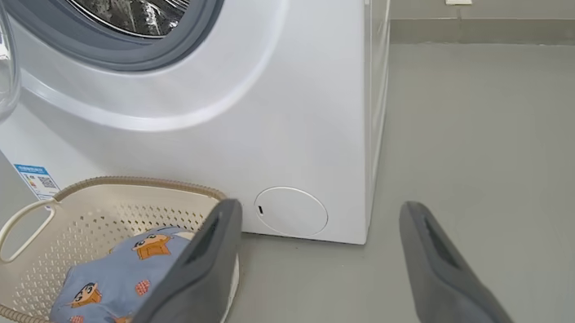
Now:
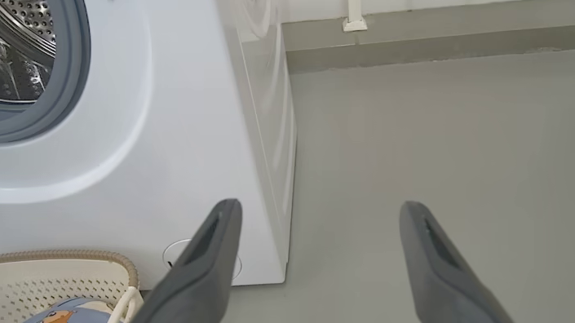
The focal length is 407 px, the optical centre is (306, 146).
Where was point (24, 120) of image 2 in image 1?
[152, 52]
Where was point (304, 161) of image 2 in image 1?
[392, 132]
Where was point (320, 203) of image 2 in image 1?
[406, 175]
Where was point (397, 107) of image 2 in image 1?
[495, 89]
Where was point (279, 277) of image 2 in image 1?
[362, 238]
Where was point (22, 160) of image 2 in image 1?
[144, 90]
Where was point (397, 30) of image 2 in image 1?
[503, 9]
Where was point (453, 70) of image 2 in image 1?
[561, 57]
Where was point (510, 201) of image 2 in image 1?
out of view
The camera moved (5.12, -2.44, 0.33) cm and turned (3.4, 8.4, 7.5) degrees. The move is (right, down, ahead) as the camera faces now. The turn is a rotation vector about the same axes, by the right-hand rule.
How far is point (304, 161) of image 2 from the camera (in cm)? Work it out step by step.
Match in image 1: (392, 132)
Lens distortion: small
Corrected for the turn = (392, 132) rotated by (-3.4, -8.4, -7.5) degrees = (330, 149)
Disparity in x = 330 - 304 = 26 px
Pixels from centre = 330 - 306 = 24 px
Depth = (focal length × move right - pixels from centre × move ahead) / disparity = (407 × 5.12 - 24 × 0.33) / 26 = (2083.84 - 7.92) / 26 = 2075.92 / 26 = 79.8 cm
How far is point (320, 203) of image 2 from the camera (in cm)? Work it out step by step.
Match in image 1: (406, 175)
Lens distortion: small
Corrected for the turn = (406, 175) rotated by (-3.4, -8.4, -7.5) degrees = (349, 189)
Disparity in x = 349 - 320 = 29 px
Pixels from centre = 349 - 306 = 43 px
Depth = (focal length × move right - pixels from centre × move ahead) / disparity = (407 × 5.12 - 43 × 0.33) / 29 = (2083.84 - 14.19) / 29 = 2069.65 / 29 = 71.4 cm
